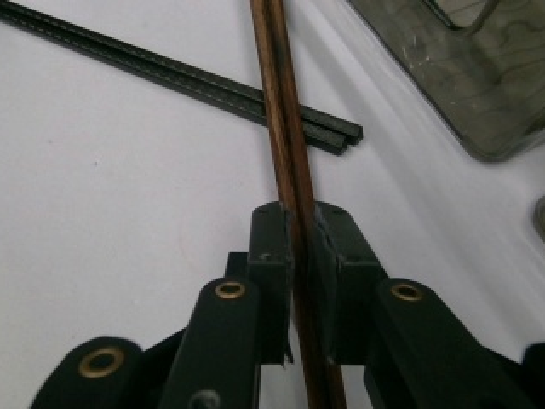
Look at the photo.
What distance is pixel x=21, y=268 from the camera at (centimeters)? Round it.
Looks like 12 cm.

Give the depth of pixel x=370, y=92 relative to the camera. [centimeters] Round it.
15 cm, roughly.

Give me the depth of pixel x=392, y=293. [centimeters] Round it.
Approximately 7 cm.

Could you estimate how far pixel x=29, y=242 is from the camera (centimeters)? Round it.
Depth: 13 cm.

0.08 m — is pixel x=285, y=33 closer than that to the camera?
no

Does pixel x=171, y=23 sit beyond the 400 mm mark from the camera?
no

